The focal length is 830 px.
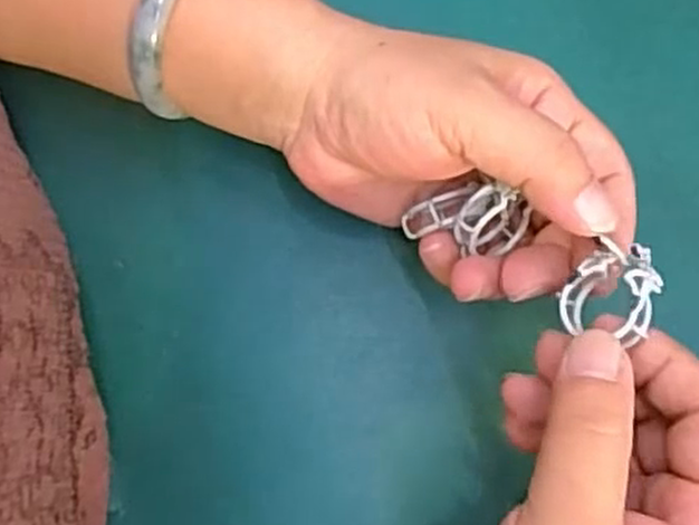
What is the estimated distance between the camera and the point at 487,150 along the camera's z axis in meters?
0.23

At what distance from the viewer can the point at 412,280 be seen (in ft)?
1.05

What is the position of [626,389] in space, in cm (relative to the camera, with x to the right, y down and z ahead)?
(7.2, 3.2, 21.9)

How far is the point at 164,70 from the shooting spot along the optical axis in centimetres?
26.8

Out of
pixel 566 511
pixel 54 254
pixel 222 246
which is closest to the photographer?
pixel 566 511

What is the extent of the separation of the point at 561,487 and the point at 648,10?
0.22 metres

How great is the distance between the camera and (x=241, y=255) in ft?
1.03

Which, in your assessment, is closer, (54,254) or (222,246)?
(54,254)

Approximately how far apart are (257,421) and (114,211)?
0.09m

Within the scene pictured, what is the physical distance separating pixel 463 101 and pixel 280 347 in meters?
0.13

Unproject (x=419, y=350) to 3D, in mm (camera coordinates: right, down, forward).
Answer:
(26, 32, 314)

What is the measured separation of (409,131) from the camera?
23.2cm

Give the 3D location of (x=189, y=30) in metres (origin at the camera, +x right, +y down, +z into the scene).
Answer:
(-0.051, -0.074, 0.256)

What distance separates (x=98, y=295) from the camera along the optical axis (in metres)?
0.31

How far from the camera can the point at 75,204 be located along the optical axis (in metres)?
0.31

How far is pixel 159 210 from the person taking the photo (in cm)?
31.5

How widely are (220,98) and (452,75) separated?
8.1cm

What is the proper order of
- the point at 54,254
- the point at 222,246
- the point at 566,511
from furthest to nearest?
the point at 222,246, the point at 54,254, the point at 566,511

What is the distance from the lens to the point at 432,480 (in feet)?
1.00

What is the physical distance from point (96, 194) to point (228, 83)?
83 millimetres

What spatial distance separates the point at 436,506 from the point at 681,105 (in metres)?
0.18
